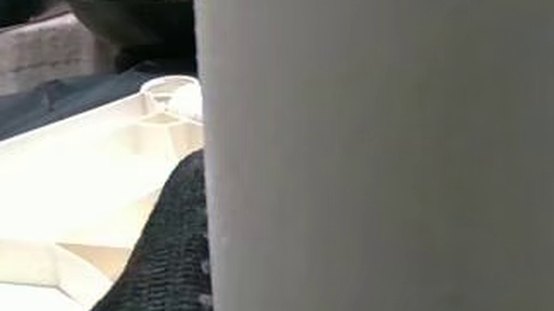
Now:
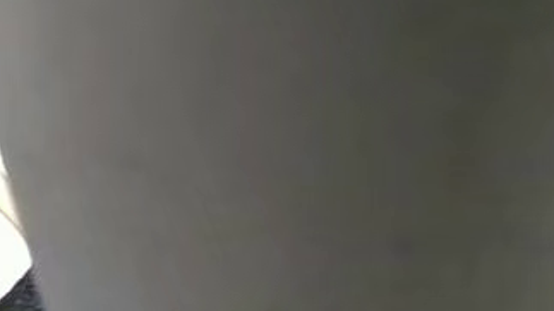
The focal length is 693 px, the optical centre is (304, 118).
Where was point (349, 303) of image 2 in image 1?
out of view
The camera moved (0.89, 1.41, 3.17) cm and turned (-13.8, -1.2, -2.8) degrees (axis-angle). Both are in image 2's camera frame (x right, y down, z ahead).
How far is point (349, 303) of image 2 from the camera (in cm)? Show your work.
In image 1: out of view, so can't triangulate
Depth by eye ~ 5.2 cm
